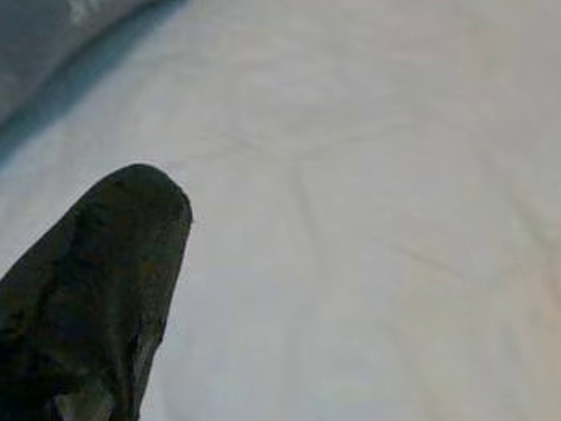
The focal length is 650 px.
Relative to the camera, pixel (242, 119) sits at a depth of 42.2 centimeters.
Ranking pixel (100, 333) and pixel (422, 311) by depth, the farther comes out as pixel (422, 311).
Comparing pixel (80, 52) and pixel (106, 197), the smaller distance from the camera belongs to pixel (106, 197).
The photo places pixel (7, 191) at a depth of 40.7 centimeters.
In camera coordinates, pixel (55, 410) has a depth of 6.5 centimeters.
